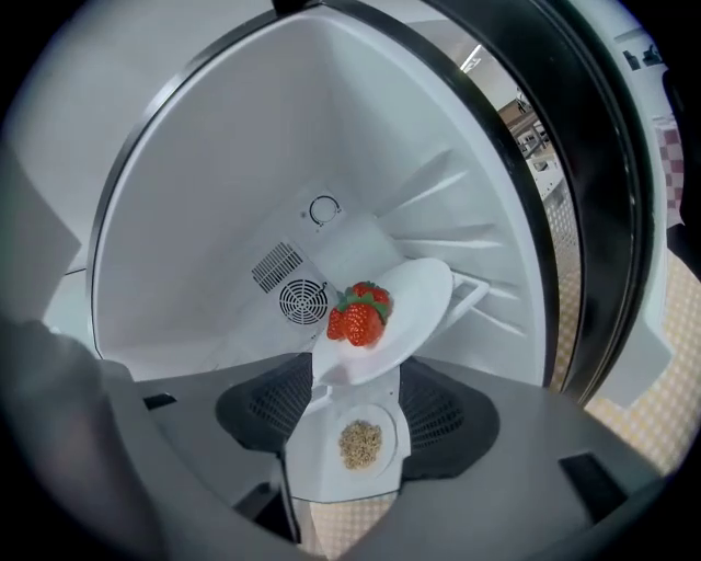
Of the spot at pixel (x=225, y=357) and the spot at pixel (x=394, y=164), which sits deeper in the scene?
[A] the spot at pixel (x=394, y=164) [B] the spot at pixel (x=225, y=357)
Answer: [B]
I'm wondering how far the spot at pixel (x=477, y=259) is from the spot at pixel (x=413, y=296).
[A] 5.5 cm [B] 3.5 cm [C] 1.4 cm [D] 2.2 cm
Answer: [A]
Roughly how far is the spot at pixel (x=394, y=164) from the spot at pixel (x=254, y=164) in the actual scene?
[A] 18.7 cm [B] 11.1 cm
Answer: [B]
